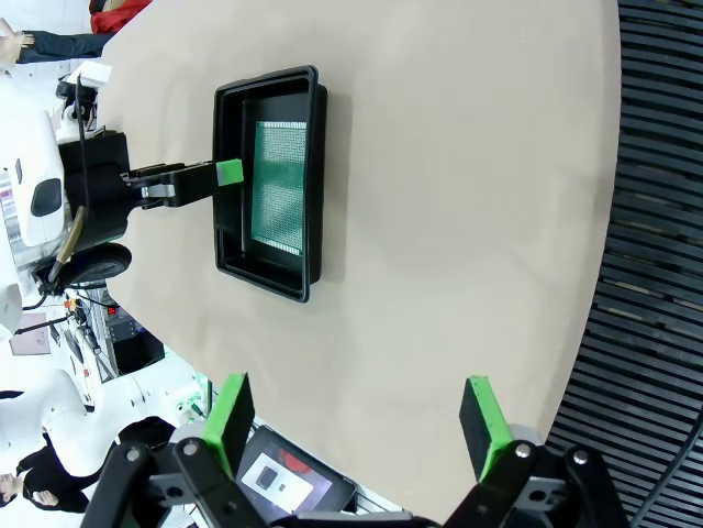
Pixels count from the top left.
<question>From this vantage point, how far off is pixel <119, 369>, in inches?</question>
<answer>Estimated at 88.3 inches.</answer>
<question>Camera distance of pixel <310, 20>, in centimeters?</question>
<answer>The depth is 29.2 centimeters.</answer>
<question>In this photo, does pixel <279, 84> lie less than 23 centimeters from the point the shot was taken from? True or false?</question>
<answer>False.</answer>
